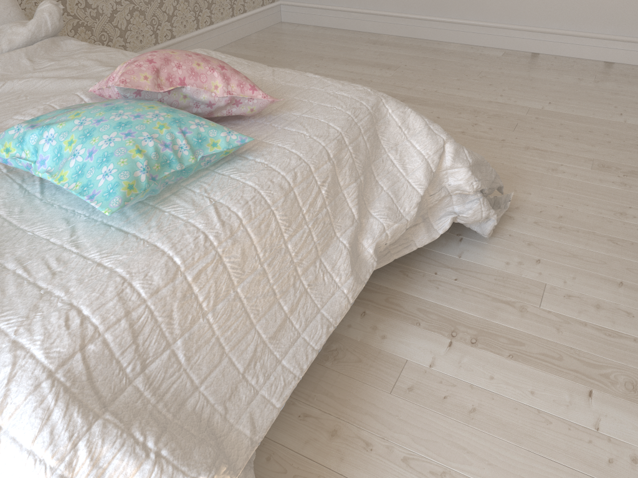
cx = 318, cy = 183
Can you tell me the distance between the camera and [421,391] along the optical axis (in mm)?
1251

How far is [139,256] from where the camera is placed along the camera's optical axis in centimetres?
87

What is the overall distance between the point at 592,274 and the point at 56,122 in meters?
1.46

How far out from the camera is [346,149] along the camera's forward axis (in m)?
1.31

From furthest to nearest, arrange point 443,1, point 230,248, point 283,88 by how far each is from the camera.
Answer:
point 443,1
point 283,88
point 230,248

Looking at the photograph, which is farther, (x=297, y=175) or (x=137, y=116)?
(x=297, y=175)

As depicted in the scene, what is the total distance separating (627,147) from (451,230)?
105 centimetres

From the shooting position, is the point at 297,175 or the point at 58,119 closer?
the point at 58,119

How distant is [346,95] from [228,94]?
354 millimetres

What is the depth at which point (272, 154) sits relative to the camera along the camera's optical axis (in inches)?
46.6

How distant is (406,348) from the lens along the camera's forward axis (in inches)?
53.6

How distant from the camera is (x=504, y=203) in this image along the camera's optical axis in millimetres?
1867

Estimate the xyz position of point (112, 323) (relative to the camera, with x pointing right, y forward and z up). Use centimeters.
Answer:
(-30, 79, -20)

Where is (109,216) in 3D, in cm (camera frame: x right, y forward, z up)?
(-37, 97, -6)

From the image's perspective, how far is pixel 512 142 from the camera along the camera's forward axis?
2.36 meters

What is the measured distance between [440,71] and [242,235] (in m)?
2.45

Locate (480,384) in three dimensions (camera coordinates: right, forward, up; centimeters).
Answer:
(37, 126, -46)

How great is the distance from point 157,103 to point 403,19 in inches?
117

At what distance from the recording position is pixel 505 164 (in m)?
2.19

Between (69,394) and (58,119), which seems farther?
(58,119)

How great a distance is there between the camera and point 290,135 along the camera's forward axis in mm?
1261

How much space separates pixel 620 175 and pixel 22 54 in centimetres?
217

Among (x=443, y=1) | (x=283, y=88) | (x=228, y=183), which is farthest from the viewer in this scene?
(x=443, y=1)
